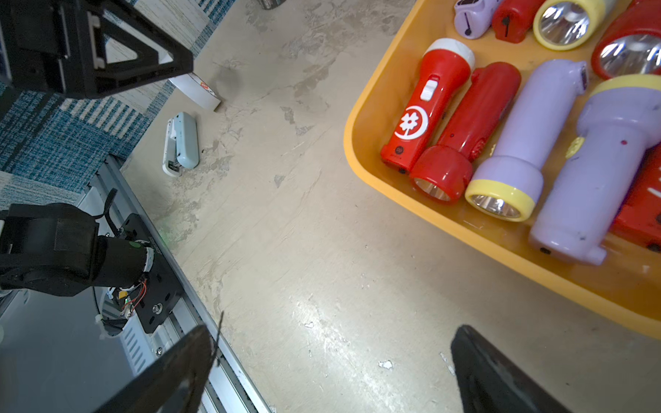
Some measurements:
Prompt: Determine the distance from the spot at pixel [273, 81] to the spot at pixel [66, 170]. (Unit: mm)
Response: That's roughly 499mm.

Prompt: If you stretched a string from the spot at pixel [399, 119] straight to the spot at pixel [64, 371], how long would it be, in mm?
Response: About 606mm apart.

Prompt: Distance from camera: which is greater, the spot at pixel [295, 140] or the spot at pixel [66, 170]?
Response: The spot at pixel [66, 170] sits farther back.

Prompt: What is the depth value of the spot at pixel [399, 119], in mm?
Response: About 247mm.

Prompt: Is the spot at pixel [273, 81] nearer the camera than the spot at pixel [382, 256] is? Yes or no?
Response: no

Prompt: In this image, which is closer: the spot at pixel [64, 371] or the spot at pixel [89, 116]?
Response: The spot at pixel [64, 371] is closest.

